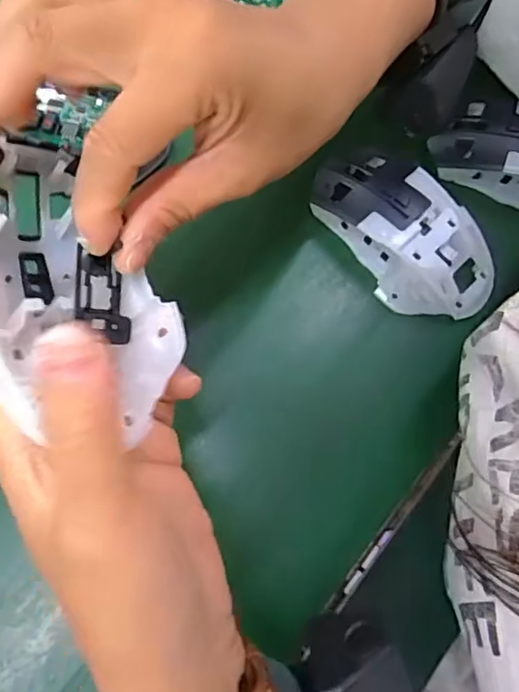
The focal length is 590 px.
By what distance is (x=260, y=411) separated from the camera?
1.073 ft

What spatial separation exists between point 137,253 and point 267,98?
0.214ft

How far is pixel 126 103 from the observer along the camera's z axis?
0.532 ft

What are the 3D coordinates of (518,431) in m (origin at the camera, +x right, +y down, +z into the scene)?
(0.105, 0.033, 0.248)

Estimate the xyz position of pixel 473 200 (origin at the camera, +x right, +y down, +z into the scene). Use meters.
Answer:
(0.130, -0.090, 0.356)

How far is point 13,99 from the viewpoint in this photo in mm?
157

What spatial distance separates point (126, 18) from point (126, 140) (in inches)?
1.42

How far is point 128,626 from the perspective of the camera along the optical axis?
6.28 inches

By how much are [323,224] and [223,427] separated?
5.01 inches

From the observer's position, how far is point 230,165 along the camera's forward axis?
7.60 inches

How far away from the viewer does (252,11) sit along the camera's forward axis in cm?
18.5

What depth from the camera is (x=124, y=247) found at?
0.626ft

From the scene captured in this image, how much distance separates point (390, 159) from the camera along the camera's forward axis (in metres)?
0.323

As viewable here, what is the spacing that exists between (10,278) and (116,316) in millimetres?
41

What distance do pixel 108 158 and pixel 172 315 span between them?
0.063 m

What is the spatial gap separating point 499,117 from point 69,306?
0.273 meters

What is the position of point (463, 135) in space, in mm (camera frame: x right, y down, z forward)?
(118, -124, 335)

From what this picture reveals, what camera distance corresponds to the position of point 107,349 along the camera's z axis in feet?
0.481
